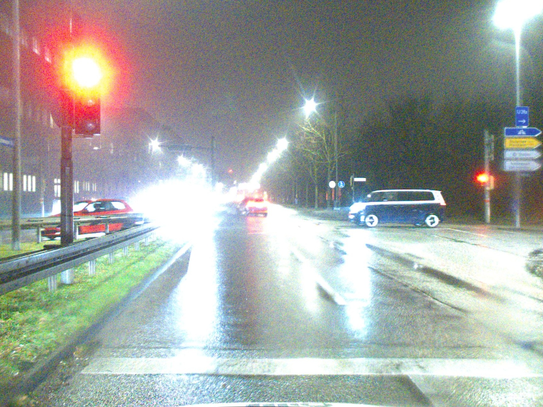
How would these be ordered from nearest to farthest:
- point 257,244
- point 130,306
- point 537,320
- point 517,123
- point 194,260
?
1. point 537,320
2. point 130,306
3. point 194,260
4. point 257,244
5. point 517,123

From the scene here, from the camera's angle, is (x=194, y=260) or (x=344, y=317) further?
(x=194, y=260)

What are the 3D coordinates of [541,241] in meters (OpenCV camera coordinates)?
(9.57, 1.30, 19.60)

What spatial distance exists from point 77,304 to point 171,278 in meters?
3.95

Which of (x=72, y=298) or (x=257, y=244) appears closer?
(x=72, y=298)

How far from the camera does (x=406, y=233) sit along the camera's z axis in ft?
76.2

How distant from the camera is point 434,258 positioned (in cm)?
1475

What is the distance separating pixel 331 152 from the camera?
59.1 m

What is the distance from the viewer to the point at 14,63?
12828 millimetres

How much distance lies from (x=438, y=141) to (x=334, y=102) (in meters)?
11.1

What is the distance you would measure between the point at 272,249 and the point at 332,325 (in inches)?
404

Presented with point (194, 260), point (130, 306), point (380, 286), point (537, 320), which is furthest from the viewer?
point (194, 260)

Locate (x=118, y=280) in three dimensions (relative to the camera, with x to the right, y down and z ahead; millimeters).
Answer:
(-2514, 1202, 8967)

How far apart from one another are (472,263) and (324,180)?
39815mm

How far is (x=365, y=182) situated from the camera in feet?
152

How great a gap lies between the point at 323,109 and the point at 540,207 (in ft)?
74.0

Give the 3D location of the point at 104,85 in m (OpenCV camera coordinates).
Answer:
(-2.64, -1.76, 8.58)

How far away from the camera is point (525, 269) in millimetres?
12496

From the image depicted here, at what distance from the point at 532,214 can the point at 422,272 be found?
126 feet

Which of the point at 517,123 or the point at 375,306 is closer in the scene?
the point at 375,306

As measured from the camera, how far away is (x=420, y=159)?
64.5m

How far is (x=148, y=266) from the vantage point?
10.8 m

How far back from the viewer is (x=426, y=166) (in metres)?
64.3
